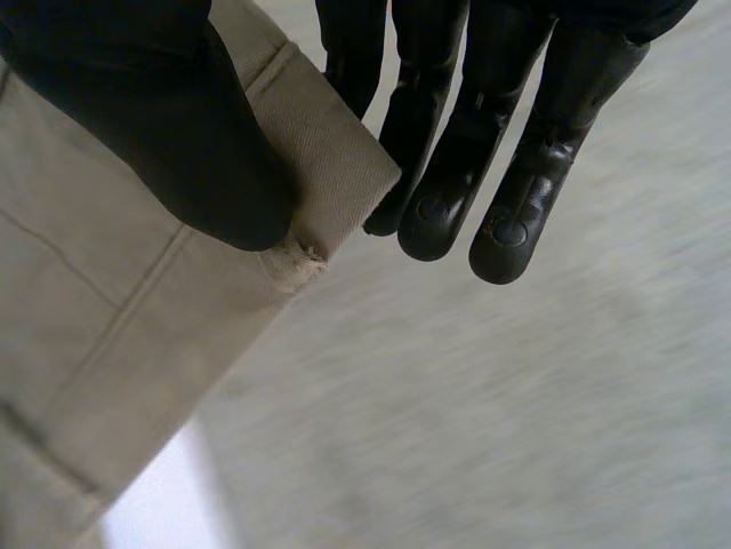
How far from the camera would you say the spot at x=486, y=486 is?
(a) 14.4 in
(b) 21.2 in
(b)
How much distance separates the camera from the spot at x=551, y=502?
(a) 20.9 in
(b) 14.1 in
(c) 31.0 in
(a)
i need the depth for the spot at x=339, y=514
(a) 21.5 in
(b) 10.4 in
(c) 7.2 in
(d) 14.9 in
(a)
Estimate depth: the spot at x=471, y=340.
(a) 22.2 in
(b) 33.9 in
(a)
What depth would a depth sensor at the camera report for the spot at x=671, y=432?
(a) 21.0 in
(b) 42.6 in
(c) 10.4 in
(a)
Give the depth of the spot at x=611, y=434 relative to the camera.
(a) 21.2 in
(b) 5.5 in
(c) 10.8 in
(a)
